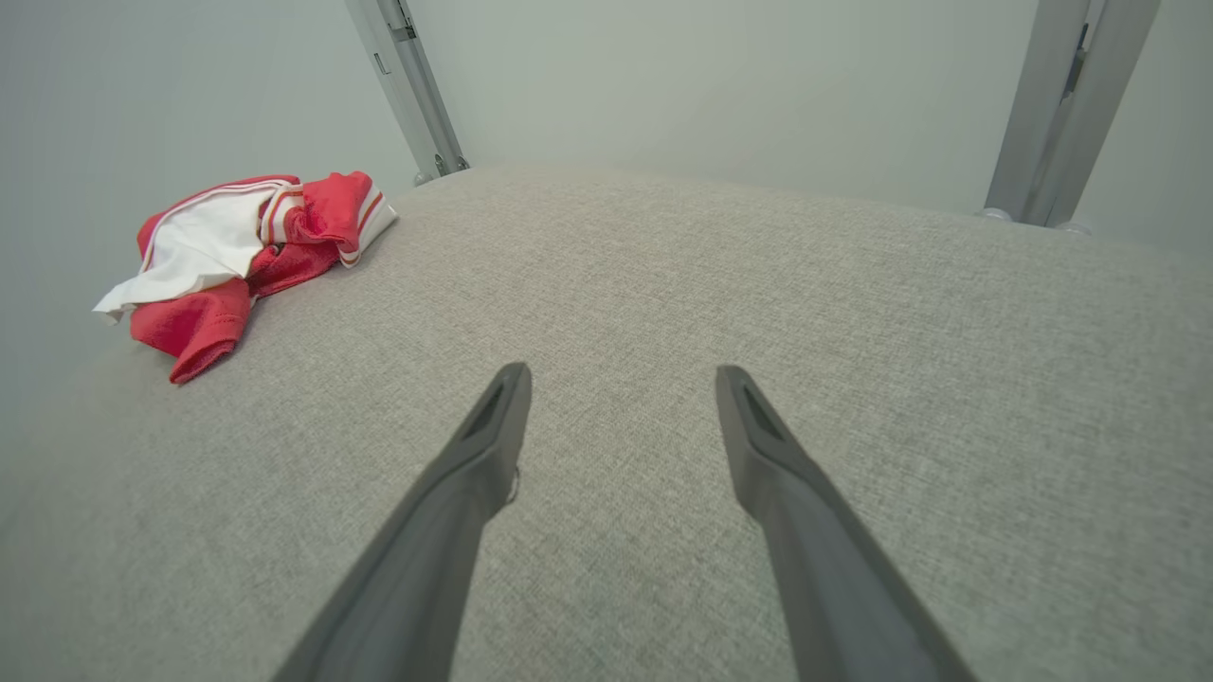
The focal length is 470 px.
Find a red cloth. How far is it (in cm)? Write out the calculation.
Pixel: (191, 325)
Endpoints: (159, 349), (368, 194)
Size in pixels = sqrt((368 - 159)^2 + (349 - 194)^2) = 260 px
Physical size: about 16.1 cm
Distance from the camera = focal length * physical size / size in pixels = 470 * 16.1 / 260 = 29.1 cm
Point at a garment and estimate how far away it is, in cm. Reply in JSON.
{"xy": [229, 249], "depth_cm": 32.1}
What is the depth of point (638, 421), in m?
0.16
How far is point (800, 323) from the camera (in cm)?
18.5
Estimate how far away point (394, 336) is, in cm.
24.1
